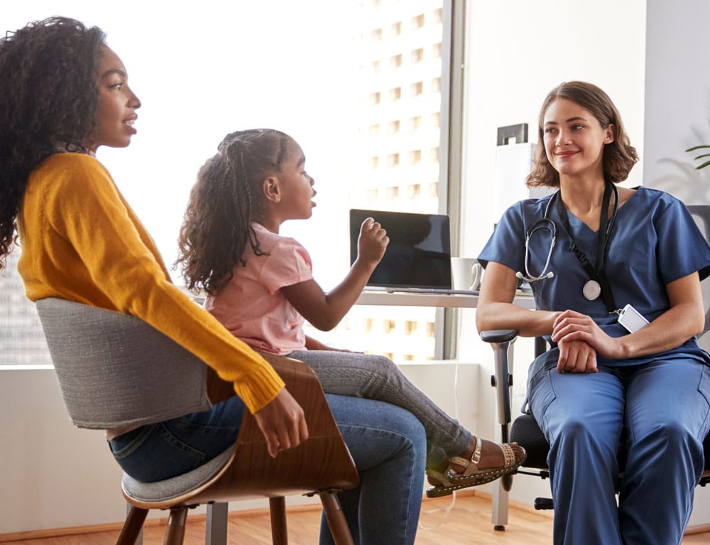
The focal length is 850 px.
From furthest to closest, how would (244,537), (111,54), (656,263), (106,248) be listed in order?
(244,537) > (656,263) > (111,54) > (106,248)

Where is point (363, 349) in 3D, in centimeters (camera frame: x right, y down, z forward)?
(4, 33, 366)

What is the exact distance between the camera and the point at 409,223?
2826mm

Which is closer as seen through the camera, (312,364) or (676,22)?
(312,364)

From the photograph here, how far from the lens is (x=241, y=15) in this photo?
10.7ft

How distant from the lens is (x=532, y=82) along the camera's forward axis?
11.0 feet

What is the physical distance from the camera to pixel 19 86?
132cm

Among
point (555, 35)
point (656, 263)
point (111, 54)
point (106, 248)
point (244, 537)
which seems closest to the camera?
point (106, 248)

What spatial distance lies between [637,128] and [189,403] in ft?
7.14

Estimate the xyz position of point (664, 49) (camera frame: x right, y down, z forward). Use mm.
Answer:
(1059, -764, 2922)

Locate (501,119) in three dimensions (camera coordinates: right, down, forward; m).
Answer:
(0.60, -0.63, 3.51)

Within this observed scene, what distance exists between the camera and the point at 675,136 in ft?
9.61

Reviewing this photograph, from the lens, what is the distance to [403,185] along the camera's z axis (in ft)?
12.4

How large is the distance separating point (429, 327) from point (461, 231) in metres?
0.45

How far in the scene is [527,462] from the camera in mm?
1806

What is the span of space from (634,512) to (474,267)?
138 cm

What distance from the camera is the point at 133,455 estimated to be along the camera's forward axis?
1.37 metres

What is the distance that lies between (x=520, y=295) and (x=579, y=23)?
118 centimetres

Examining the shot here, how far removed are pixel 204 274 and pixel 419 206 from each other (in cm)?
225

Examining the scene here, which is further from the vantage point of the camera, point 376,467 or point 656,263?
point 656,263

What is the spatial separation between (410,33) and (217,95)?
104 cm

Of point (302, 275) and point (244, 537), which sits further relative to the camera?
point (244, 537)

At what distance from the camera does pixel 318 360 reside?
5.16 feet
